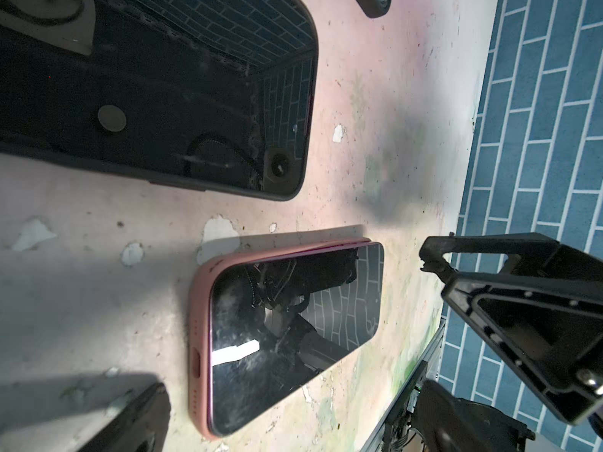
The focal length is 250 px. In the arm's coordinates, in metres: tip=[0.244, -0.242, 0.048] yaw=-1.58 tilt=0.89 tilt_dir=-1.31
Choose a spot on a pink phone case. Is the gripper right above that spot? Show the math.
Pink phone case: pixel (199, 331)
Spot straight below the gripper: (242, 361)
Gap right in the picture ≈ -0.015 m
Gap up in the picture ≈ 0.019 m
Picture right, in the arm's axes = (cos(yaw), sin(yaw)) = (cos(-1.58), sin(-1.58)) = (-0.009, -1.000)
Picture up, in the arm's axes = (-sin(yaw), cos(yaw)) = (1.000, -0.009)
Move = gap right * picture right + gap up * picture up = -0.015 * (-0.009, -1.000) + 0.019 * (1.000, -0.009) = (0.019, 0.015) m
Target = tip + move = (0.244, -0.242) + (0.019, 0.015) = (0.263, -0.227) m
Length of the move = sqrt(0.019^2 + 0.015^2) = 0.024 m
Lined up (within 0.02 m)? 0.024 >= 0.02, so no
